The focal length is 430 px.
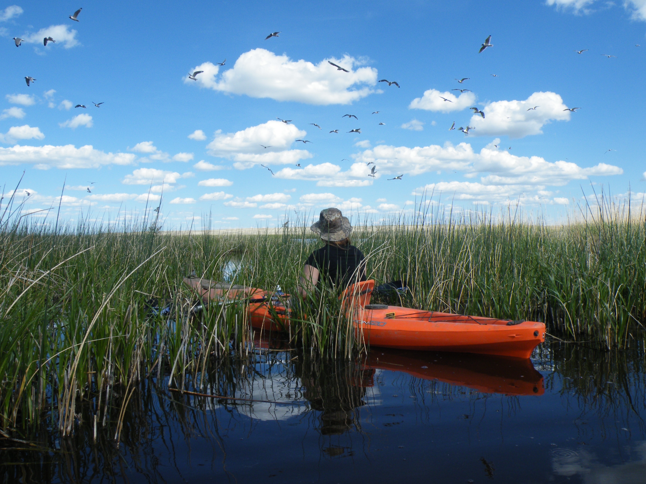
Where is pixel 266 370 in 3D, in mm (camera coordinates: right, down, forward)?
(-448, 1014, 3444)

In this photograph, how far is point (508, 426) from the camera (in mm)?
2339

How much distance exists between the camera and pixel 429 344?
3.60 m

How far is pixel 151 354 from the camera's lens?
3.10m

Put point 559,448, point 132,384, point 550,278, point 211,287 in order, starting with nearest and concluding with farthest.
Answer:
point 559,448
point 132,384
point 211,287
point 550,278

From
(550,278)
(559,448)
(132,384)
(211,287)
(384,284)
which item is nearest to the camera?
(559,448)

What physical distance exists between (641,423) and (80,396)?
306 centimetres

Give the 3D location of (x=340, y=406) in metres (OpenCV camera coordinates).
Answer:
(0.11, 1.01, 2.68)

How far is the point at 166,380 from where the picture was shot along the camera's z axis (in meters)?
3.05

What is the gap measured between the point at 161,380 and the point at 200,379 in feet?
1.05

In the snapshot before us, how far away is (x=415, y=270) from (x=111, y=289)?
10.6 feet

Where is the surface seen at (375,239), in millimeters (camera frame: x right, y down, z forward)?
(864, -31, 7094)

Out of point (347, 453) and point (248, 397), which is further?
point (248, 397)

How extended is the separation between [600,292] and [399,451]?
2529mm

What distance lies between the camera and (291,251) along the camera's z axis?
5107mm

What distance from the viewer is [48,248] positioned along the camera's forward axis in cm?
547

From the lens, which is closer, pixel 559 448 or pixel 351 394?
pixel 559 448

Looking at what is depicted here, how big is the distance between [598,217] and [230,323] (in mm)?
3983

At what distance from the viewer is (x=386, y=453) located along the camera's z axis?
81.8 inches

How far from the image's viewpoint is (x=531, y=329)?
10.4 ft

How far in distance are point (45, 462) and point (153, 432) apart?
0.49 m

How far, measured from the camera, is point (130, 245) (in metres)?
5.33
